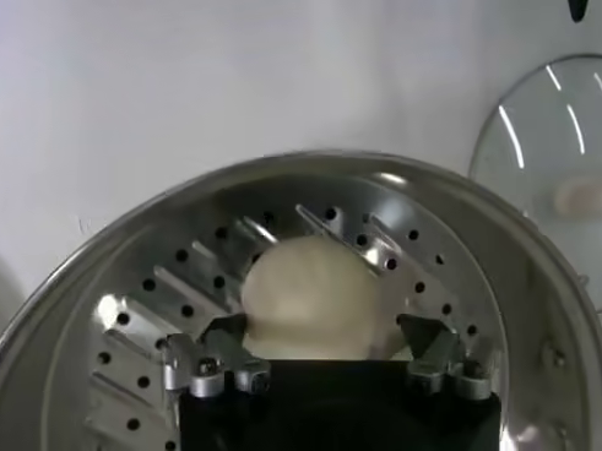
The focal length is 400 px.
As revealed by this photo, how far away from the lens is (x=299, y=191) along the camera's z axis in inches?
8.88

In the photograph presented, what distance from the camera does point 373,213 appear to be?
23.4 cm

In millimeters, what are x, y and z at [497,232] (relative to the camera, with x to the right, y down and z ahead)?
(105, 4, 213)

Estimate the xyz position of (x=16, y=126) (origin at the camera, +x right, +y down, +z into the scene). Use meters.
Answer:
(-0.230, -0.080, 0.326)

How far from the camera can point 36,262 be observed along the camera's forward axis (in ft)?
1.109

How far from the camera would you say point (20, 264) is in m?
0.336

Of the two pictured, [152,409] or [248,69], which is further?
[248,69]

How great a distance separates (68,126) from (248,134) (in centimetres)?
14.8

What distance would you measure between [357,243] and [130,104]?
23.3 cm

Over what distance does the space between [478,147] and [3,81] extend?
43.0cm

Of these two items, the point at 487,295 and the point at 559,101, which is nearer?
the point at 487,295

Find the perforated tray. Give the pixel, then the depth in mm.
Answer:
(145, 349), 232 mm

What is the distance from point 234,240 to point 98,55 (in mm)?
227

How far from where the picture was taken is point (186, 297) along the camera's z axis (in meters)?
0.232

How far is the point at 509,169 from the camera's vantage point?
417 millimetres

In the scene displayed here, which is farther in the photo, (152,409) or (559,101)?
(559,101)

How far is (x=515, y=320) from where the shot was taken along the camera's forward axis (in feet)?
0.796

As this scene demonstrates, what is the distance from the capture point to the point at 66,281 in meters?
0.154

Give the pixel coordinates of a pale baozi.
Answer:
[309,298]
